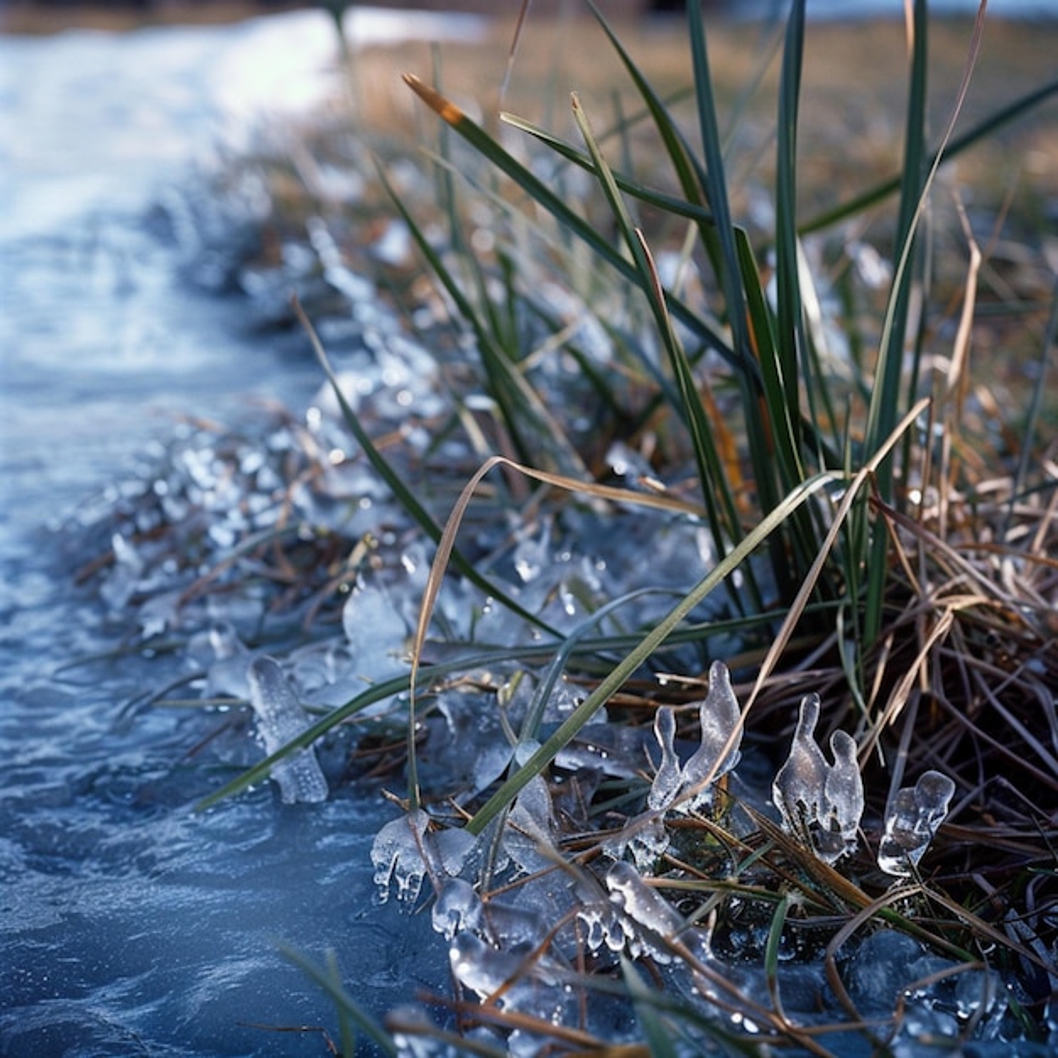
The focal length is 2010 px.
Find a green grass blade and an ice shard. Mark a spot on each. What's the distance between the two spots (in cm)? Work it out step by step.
Green grass blade: pixel (643, 653), depth ≈ 57.8 cm
Ice shard: pixel (820, 788), depth ≈ 57.8 cm
Gap in the image plane ≈ 6.4 cm
Depth gap = 57.8 − 57.8 = 0.0 cm
Distance = √(gap in the image plane² + depth gap²) = √(6.4² + 0.0²) = 6.4 cm
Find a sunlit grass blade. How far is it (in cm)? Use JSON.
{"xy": [403, 487], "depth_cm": 66.8}
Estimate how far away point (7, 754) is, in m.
0.710
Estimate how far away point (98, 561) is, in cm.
87.5
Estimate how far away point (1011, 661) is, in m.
0.679
